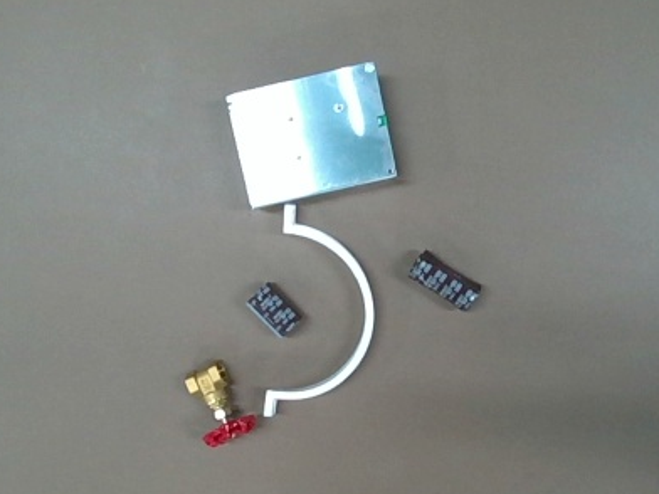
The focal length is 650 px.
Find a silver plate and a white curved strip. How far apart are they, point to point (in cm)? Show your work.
Silver plate: pixel (313, 135), depth ~ 55.9 cm
White curved strip: pixel (289, 227), depth ~ 58.4 cm
Offset across the image ~ 7.9 cm
Depth offset = 58.4 - 55.9 = 2.5 cm
Total distance = sqrt(offset across the image**2 + depth offset**2) = sqrt(7.9**2 + 2.5**2) = 8.3 cm
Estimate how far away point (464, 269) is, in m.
0.607
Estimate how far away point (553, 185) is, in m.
0.592
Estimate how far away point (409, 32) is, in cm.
57.9
